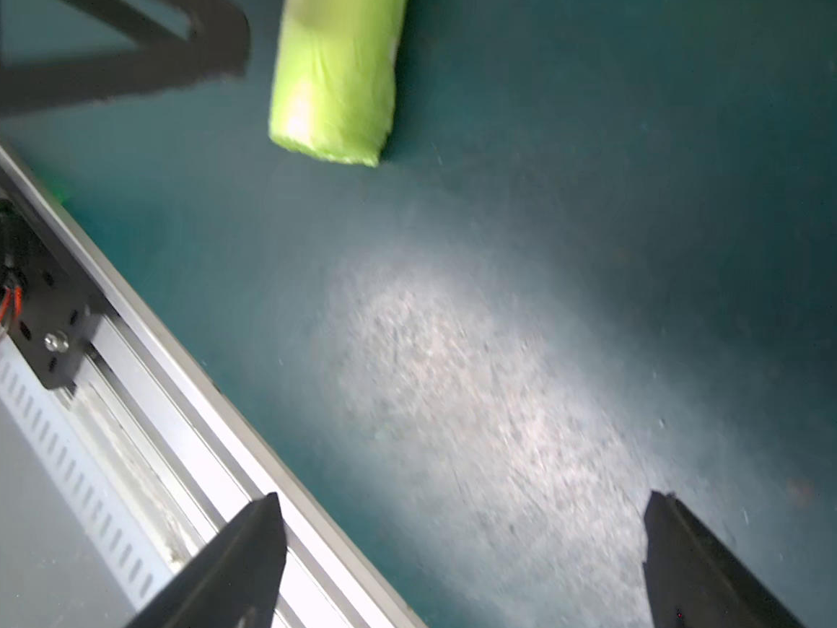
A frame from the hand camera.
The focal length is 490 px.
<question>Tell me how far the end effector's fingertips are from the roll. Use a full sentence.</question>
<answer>The gap between the jaw tips and the roll is about 18.3 cm.</answer>
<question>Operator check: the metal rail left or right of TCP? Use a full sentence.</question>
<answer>To reach the metal rail, the hand has to go left.</answer>
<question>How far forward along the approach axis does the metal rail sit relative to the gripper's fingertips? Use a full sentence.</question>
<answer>For the fingertips to be even with the metal rail, the arm must advance 15.3 cm.</answer>
